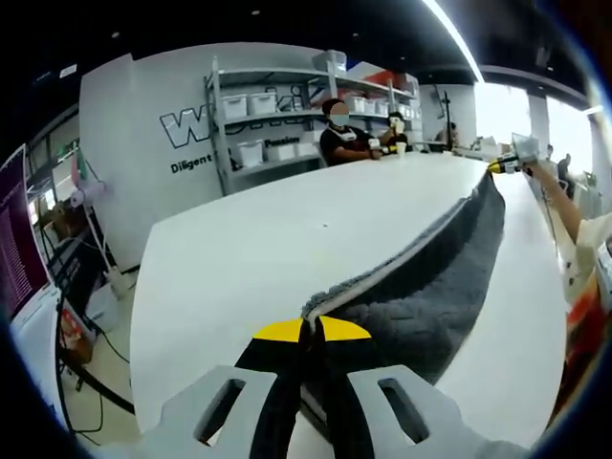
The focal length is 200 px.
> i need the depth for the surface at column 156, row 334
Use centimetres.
Roughly 22.0 cm from the viewpoint.
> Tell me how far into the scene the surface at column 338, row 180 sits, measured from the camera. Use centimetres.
Roughly 88.6 cm.
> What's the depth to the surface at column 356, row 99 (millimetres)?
Maybe 2567 mm.
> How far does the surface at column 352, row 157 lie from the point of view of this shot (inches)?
The surface at column 352, row 157 sits about 59.5 in away.
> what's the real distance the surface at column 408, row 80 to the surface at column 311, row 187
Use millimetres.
That's roughly 5130 mm.
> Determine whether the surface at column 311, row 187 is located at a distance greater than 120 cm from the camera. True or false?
False
